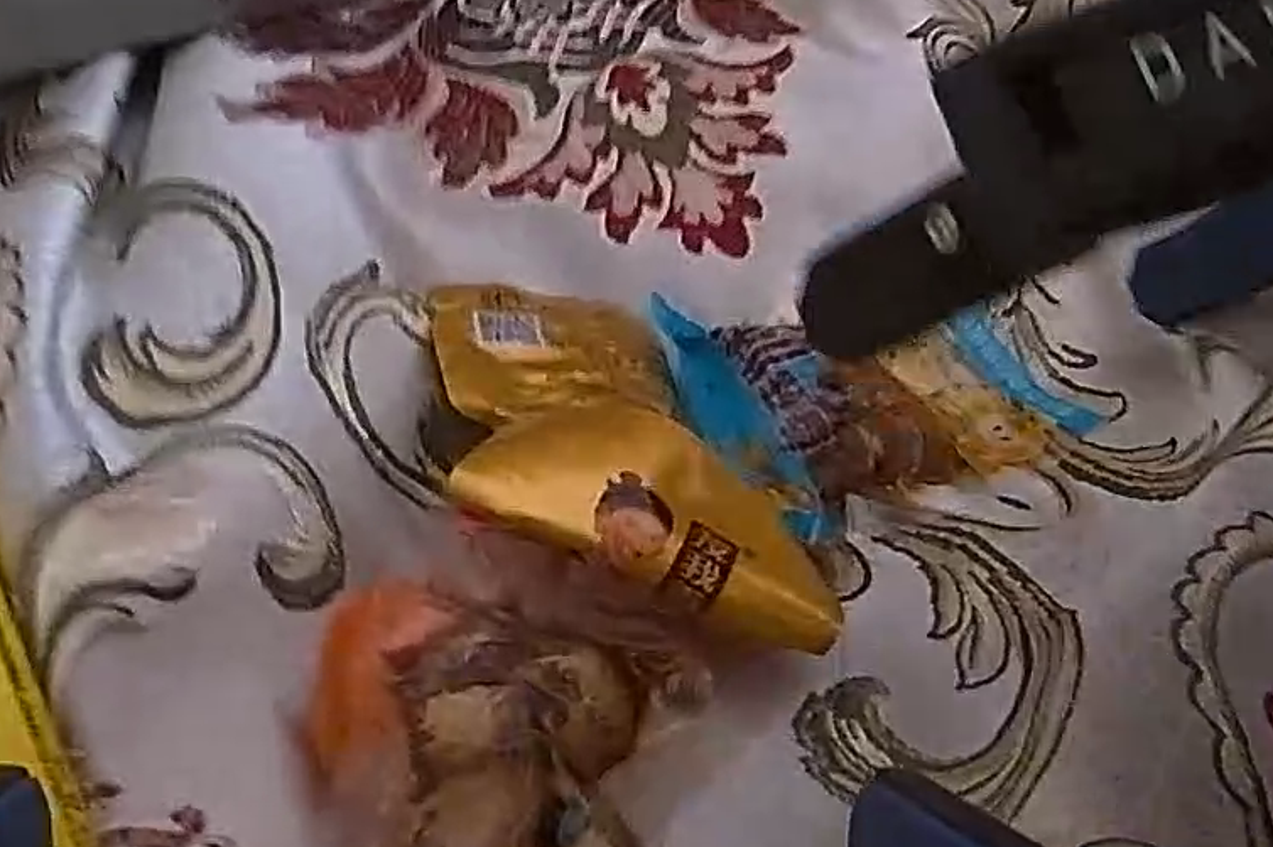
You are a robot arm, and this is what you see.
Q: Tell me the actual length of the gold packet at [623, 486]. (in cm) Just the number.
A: 6.0
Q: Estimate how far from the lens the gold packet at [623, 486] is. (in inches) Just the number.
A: 7.5
